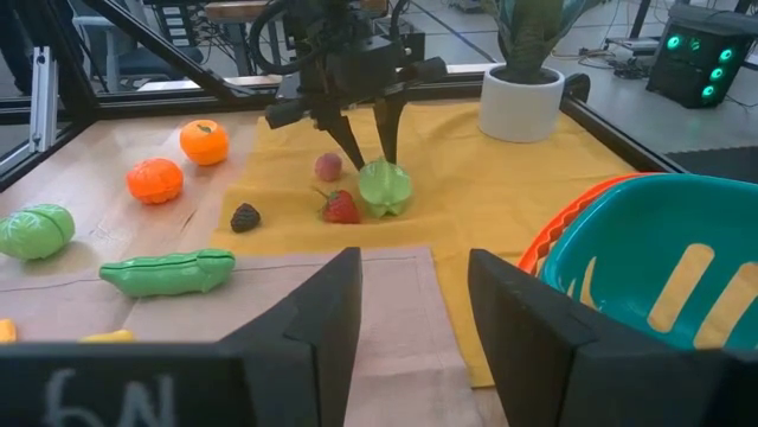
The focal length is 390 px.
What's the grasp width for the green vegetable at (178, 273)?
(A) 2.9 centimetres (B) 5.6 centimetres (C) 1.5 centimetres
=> A
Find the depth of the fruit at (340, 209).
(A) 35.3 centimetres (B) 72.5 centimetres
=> A
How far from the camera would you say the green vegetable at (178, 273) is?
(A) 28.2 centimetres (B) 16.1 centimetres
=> A
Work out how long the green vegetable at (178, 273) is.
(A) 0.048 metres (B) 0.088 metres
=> B
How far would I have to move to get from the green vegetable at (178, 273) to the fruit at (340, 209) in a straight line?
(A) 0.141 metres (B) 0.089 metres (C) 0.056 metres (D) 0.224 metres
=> A
